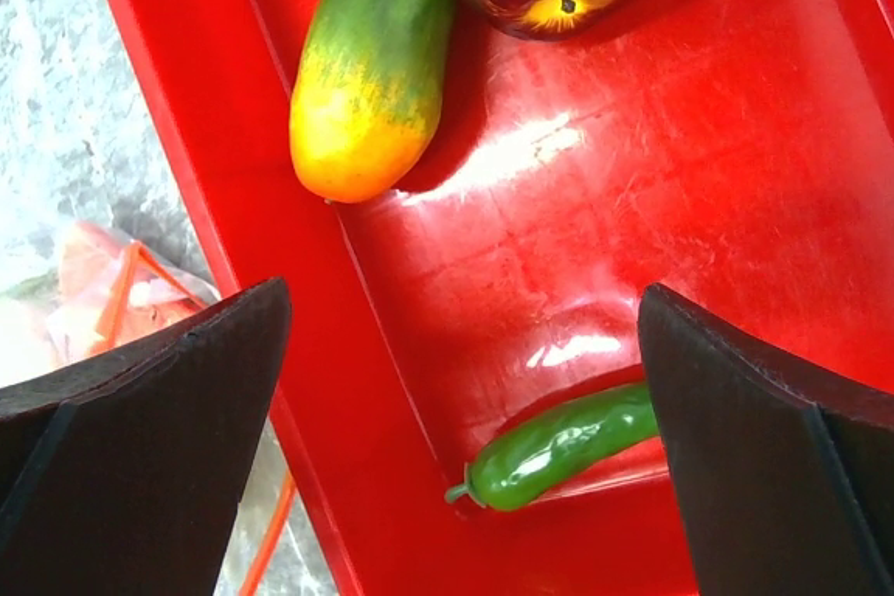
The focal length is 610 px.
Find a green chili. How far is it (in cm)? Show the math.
Position in the image: (568, 447)
Edges: (533, 416), (566, 479)
Size in the image = √((566 − 533)² + (479 − 416)²) = 71 px
Physical size ≈ 2.9 cm
Depth = focal length × physical size / size in the image = 610 × 2.9 / 71 = 24.9 cm
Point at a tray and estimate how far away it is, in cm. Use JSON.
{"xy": [702, 194], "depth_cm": 24.6}
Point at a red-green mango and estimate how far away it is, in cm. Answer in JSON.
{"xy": [368, 70], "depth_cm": 24.1}
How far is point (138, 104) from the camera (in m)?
0.38
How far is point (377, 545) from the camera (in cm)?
26.1
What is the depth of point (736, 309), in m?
0.24
